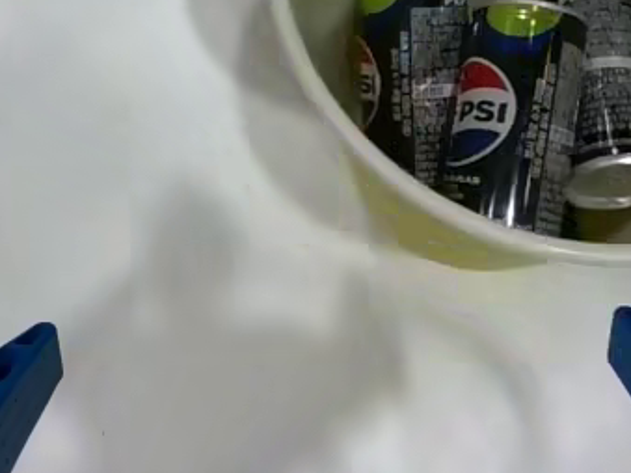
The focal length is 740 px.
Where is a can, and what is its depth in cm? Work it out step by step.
Position in the image: (510, 131)
Edge pixels: (455, 105), (574, 122)
Span in pixels = sqrt((574 - 455)^2 + (122 - 105)^2) = 120 px
True span ≈ 5.0 cm
Depth = focal length * true span / span in pixels = 740 * 5.0 / 120 = 30.8 cm
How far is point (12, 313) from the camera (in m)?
0.420
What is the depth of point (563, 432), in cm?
39.6
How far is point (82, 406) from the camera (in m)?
0.404
